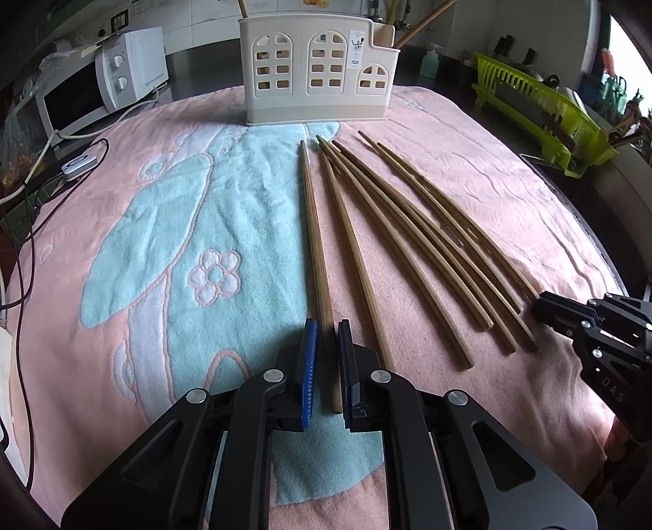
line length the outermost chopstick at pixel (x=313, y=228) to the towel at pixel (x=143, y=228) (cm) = 14
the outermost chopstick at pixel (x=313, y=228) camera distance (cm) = 17
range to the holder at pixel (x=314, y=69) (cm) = 23
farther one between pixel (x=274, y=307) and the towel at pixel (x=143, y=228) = towel at pixel (x=143, y=228)
